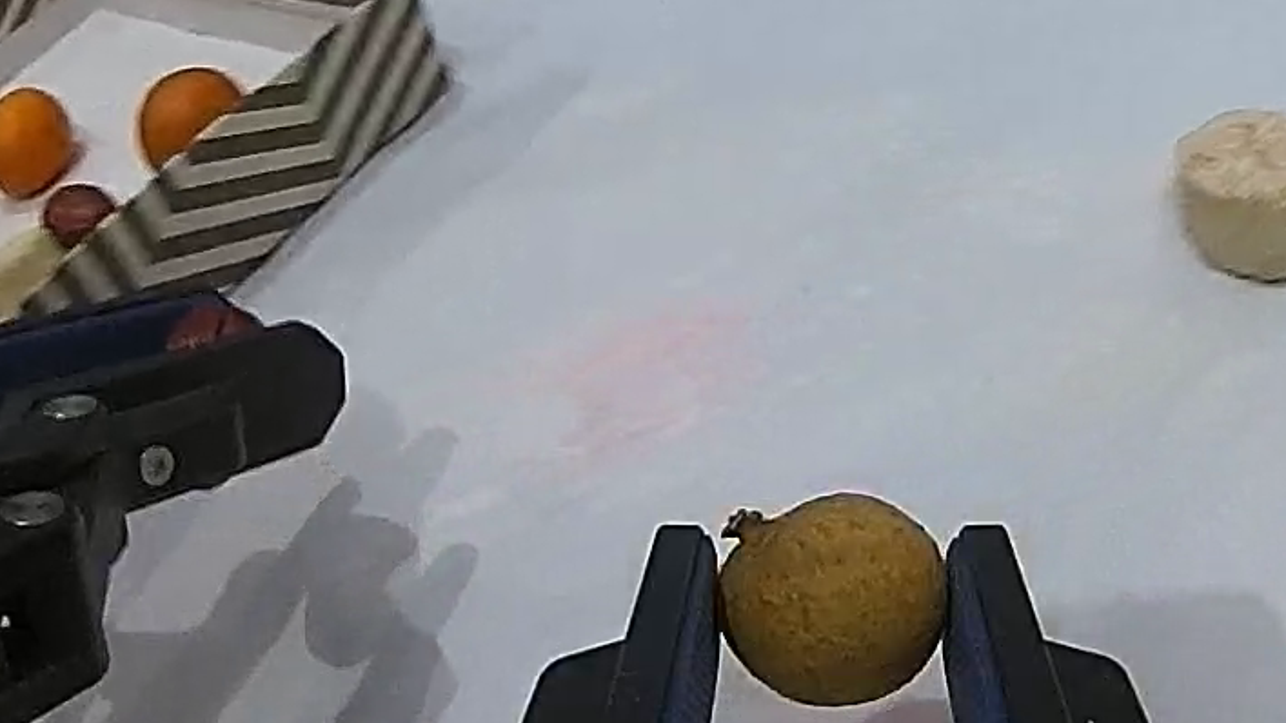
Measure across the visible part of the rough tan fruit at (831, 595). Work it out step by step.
Real size ≈ 2.2 cm
Endpoints: (831, 495), (831, 705)
Size in pixels = 705 - 495 = 210 px
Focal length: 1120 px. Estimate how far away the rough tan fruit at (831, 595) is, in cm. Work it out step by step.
Distance from the camera = focal length · real size / size in pixels = 1120 · 2.2 / 210 = 11.7 cm
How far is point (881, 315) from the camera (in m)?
0.205
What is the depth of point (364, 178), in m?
0.261
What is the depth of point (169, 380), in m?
0.128
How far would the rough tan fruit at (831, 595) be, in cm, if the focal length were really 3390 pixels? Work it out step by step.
Distance from the camera = focal length · real size / size in pixels = 3390 · 2.2 / 210 = 35.5 cm
